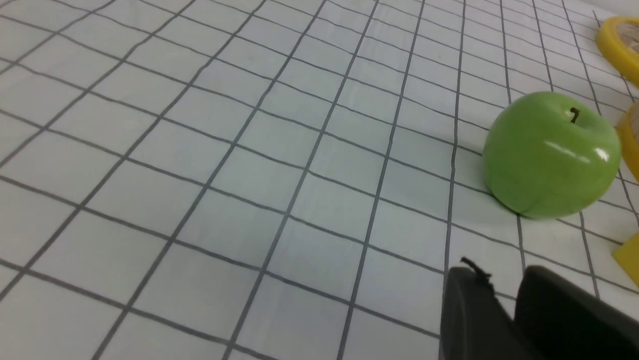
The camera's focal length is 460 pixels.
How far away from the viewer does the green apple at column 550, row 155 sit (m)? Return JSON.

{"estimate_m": 0.271}

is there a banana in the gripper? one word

No

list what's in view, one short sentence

A green apple, some yellow objects at the right edge, and black gripper fingers at the bottom right.

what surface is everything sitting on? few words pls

White surface with a dark grid

